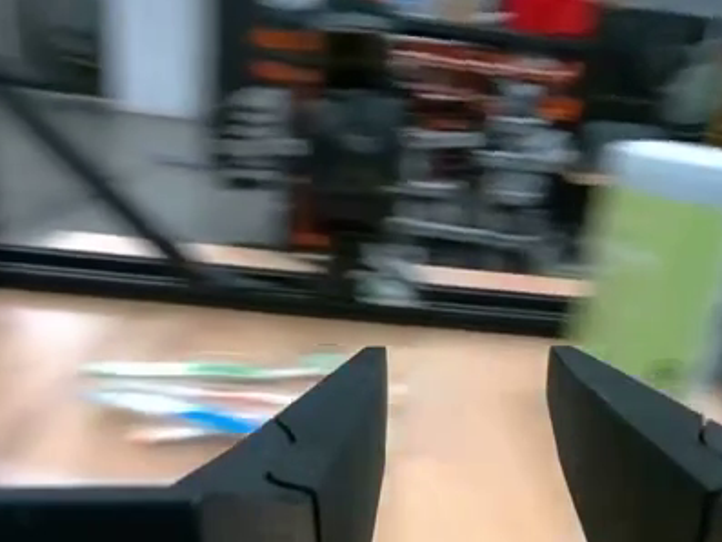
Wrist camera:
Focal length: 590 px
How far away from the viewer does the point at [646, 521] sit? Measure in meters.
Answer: Depth: 0.068 m.
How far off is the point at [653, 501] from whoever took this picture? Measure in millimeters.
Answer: Maybe 66 mm.
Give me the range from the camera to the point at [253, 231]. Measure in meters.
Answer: Its depth is about 3.158 m.
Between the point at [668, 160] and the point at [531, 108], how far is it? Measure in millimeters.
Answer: Estimated: 1778 mm.
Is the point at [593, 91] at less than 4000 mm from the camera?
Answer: yep
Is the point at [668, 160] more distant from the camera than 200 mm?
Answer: yep
